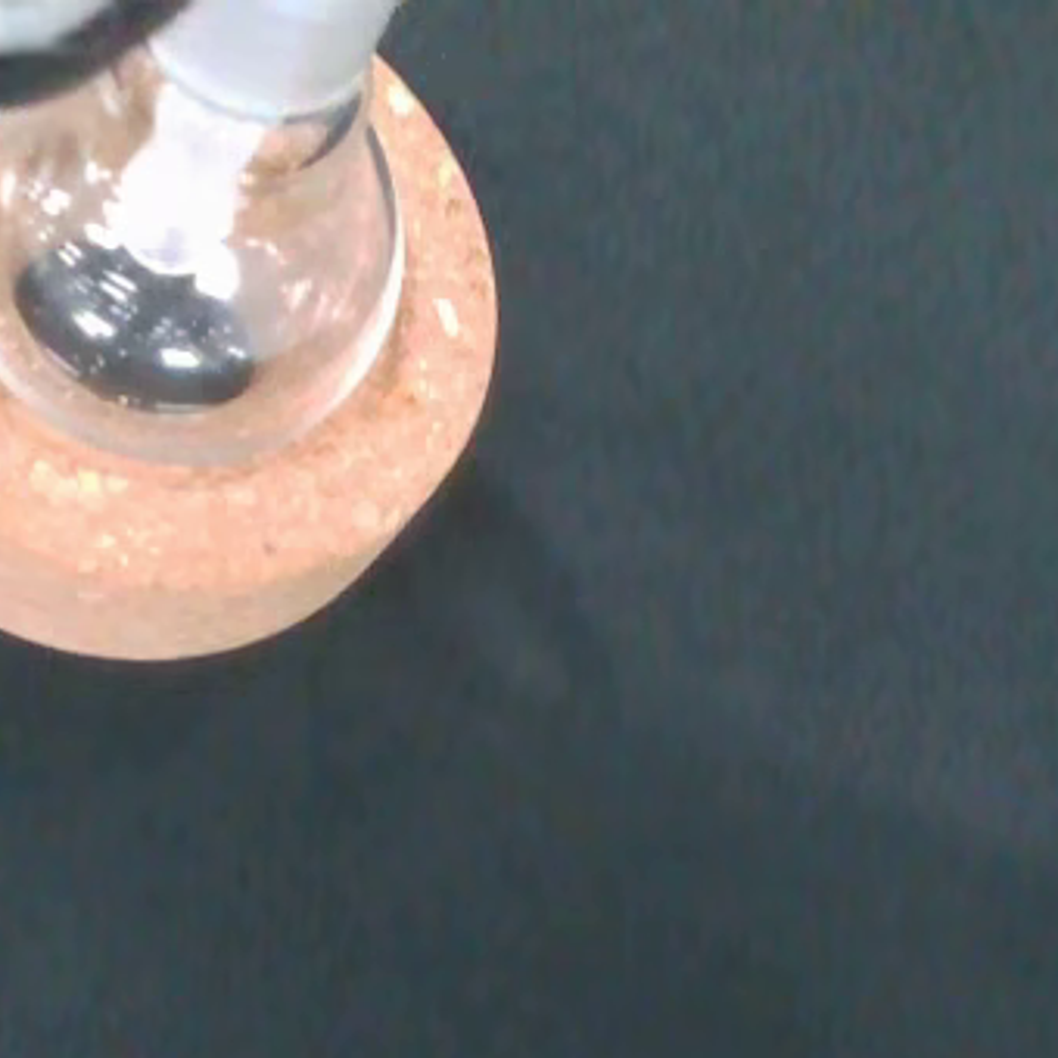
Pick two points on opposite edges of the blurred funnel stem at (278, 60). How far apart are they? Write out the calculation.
True size ≈ 1.8 cm
Endpoints: (160, 60), (368, 60)
Apparent size = 368 - 160 = 208 px
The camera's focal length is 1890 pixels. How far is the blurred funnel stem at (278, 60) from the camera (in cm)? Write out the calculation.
Distance from the camera = focal length · true size / apparent size = 1890 · 1.8 / 208 = 16.4 cm
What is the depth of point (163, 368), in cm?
20.5
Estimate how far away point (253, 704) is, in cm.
23.5
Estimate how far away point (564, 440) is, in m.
0.260
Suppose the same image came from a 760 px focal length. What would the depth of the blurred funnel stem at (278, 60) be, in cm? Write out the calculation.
Distance from the camera = focal length · true size / apparent size = 760 · 1.8 / 208 = 6.6 cm
